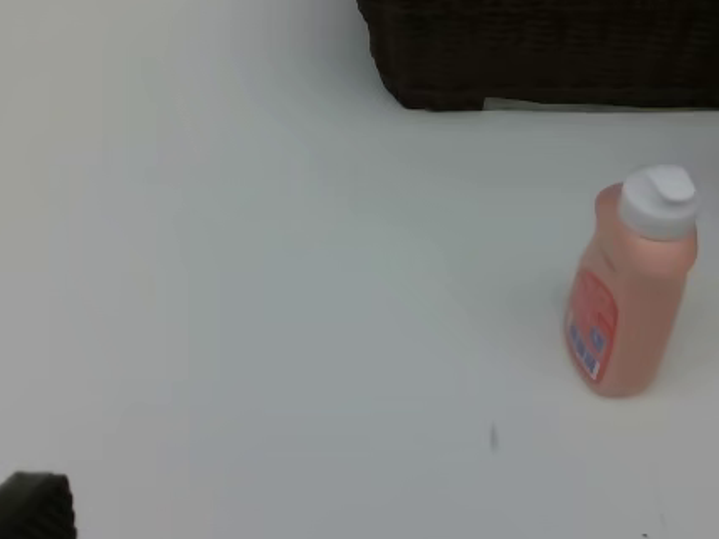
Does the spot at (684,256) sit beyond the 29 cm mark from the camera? Yep
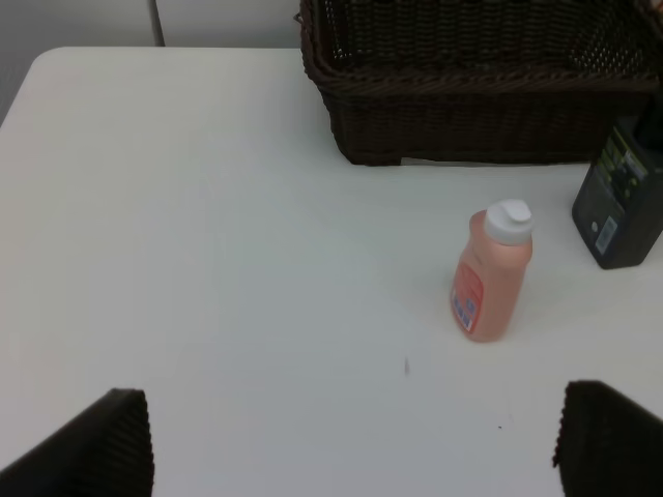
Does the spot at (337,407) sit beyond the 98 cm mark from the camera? Nope
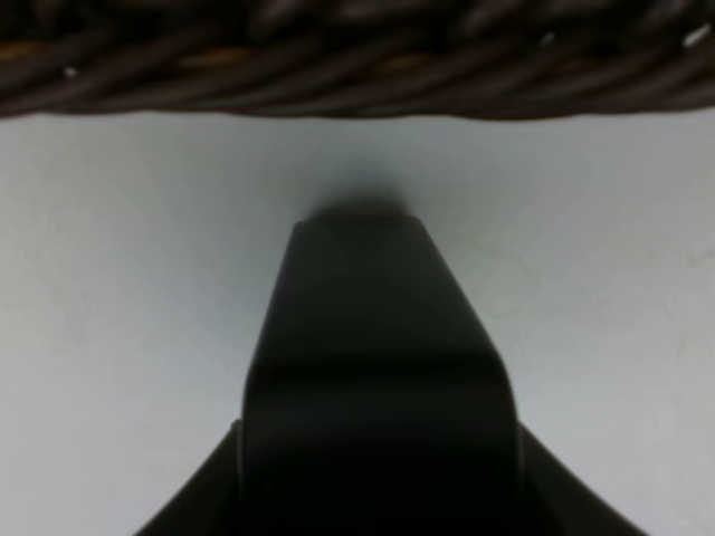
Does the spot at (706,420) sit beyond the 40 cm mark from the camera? Nope
